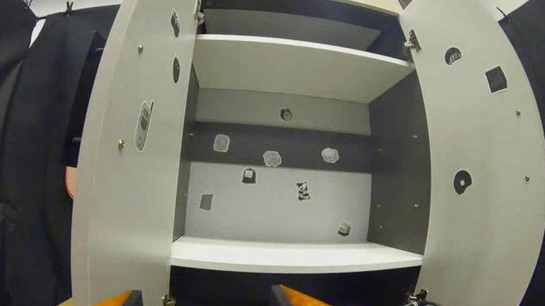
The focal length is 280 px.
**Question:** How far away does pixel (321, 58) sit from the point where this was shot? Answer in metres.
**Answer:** The camera is 0.591 metres from pixel (321, 58).

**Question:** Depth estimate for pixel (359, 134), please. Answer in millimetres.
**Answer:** I'd say 800 millimetres.

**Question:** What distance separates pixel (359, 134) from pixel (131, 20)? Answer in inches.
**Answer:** Looks like 28.6 inches.

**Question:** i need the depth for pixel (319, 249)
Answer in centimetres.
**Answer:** Roughly 60.9 centimetres.

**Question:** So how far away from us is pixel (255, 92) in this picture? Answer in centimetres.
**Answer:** That's 77.2 centimetres.

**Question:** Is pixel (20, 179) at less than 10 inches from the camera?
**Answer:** no

